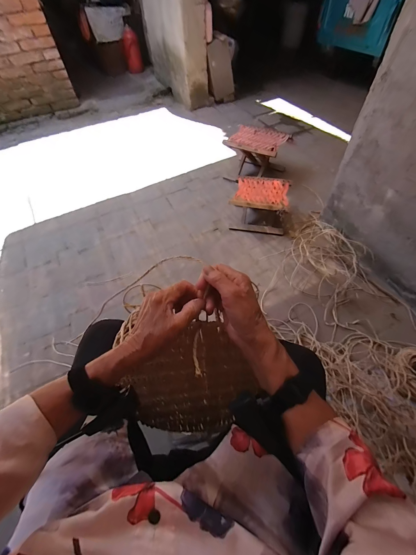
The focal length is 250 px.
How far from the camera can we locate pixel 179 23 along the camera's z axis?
1859mm

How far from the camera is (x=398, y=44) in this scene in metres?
0.761

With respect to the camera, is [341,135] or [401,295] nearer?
[401,295]

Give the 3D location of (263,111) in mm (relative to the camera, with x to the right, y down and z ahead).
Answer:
(507, -1526, 2315)

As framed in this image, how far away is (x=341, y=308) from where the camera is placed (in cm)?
111.3

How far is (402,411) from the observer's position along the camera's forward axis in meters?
0.817

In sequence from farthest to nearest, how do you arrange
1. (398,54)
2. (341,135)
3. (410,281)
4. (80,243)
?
1. (341,135)
2. (80,243)
3. (410,281)
4. (398,54)

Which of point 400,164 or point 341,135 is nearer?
point 400,164

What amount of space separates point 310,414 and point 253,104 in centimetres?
284.8

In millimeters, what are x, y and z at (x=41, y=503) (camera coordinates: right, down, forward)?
(-226, 306, 341)

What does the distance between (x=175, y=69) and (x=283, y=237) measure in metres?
1.837

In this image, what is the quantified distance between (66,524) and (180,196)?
1.497 metres

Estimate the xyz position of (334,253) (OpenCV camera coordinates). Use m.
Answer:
(0.624, -0.121, 1.246)

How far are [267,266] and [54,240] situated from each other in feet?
3.770

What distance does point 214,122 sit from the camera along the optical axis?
217.9 centimetres

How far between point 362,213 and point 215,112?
1809 mm

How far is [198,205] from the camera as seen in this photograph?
150.2 cm

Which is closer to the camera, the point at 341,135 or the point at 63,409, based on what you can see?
the point at 63,409

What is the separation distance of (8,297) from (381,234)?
167.8cm

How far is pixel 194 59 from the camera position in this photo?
2.054 metres

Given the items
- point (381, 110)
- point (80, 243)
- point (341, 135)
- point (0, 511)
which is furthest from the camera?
point (341, 135)

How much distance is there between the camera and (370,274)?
1155 mm

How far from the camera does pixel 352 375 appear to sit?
875 millimetres
